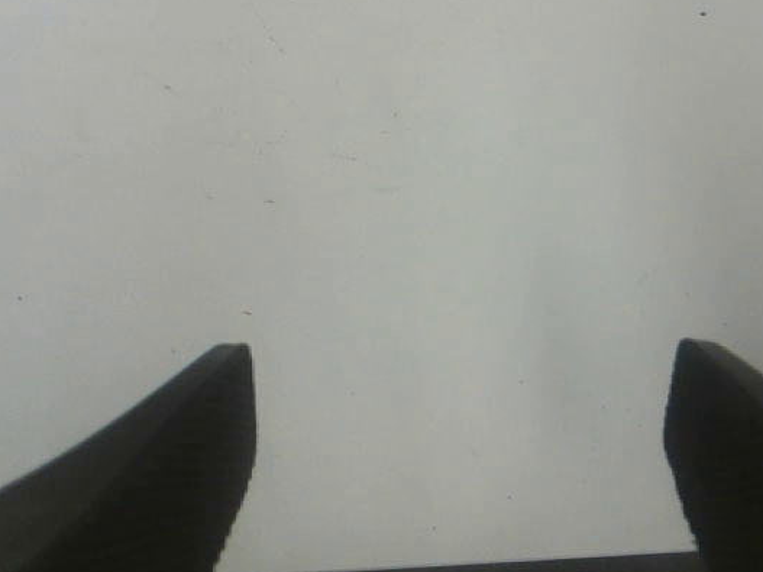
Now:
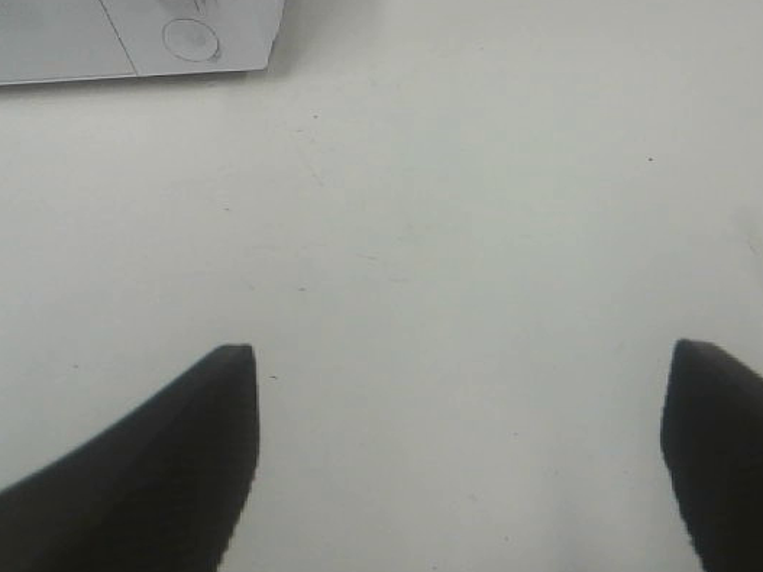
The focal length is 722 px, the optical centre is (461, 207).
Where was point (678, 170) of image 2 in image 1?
[736, 30]
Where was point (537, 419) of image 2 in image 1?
[544, 368]
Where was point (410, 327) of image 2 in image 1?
[399, 254]
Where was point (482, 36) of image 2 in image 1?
out of view
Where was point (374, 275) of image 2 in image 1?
[353, 184]
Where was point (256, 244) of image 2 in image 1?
[207, 138]
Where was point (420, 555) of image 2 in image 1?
[416, 519]
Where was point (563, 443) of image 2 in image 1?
[572, 397]
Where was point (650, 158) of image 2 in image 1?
[702, 12]
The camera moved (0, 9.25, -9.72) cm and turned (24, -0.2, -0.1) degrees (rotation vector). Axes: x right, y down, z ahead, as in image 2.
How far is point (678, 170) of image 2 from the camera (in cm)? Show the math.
Same point in image 1: (736, 30)
Lens distortion: small
Corrected for the turn = (736, 30) rotated by (-24, 0.2, 0.1) degrees = (735, 338)
Disparity in y = 338 - 170 = 168 px
Pixels from centre = 338 - 207 = 131 px
Depth = (focal length × move down - pixels from centre × move ahead) / disparity = (722 × 9.25 - 131 × (-9.72)) / 168 = (6678.5 - (-1273.32)) / 168 = 7951.82 / 168 = 47.3 cm
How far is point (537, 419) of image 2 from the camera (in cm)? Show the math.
Same point in image 1: (544, 368)
Lens distortion: small
Corrected for the turn = (544, 368) rotated by (-24, 0.2, 0.1) degrees = (564, 743)
Disparity in y = 743 - 419 = 324 px
Pixels from centre = 743 - 207 = 536 px
Depth = (focal length × move down - pixels from centre × move ahead) / disparity = (722 × 9.25 - 536 × (-9.72)) / 324 = (6678.5 - (-5209.92)) / 324 = 11888.42 / 324 = 36.7 cm
